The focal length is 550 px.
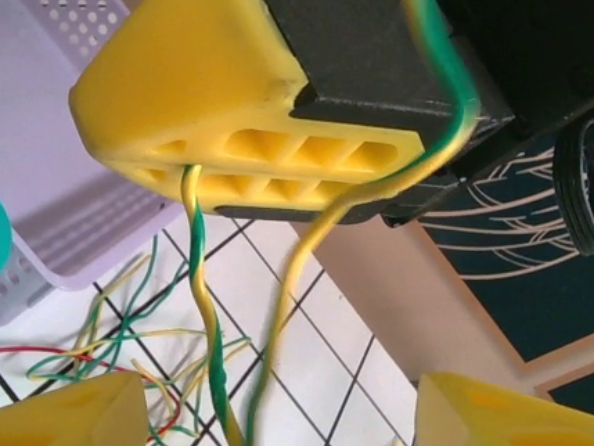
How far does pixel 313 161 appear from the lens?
103 mm

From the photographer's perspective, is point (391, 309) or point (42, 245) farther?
point (391, 309)

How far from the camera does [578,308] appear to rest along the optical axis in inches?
25.25

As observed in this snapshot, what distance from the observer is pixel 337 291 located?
0.665 metres

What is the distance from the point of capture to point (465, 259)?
67.0cm

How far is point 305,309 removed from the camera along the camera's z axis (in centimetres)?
59.4

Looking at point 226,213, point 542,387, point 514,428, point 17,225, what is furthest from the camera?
point 542,387

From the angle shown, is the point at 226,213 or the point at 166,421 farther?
the point at 166,421

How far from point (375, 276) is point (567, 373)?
25.0 cm

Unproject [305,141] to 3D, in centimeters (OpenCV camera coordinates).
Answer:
(0.1, -1.5, 10.1)

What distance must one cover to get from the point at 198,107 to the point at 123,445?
54 mm

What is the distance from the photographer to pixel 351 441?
53.5 centimetres

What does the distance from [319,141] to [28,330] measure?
1.027 feet

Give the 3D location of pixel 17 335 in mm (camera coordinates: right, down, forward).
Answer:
(-176, 71, 338)

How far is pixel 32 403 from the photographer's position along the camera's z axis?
0.258 ft

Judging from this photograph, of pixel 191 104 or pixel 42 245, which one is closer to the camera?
pixel 191 104

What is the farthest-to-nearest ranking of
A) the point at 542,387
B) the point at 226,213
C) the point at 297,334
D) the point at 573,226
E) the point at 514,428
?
1. the point at 542,387
2. the point at 297,334
3. the point at 573,226
4. the point at 226,213
5. the point at 514,428

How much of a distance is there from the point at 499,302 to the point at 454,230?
0.103 m

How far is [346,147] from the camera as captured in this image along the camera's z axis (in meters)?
0.099

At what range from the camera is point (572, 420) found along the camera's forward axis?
7.5cm

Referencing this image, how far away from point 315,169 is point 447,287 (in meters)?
0.617

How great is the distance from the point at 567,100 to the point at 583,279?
1.964ft

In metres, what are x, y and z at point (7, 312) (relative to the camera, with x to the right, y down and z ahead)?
(-0.171, 0.053, 0.316)
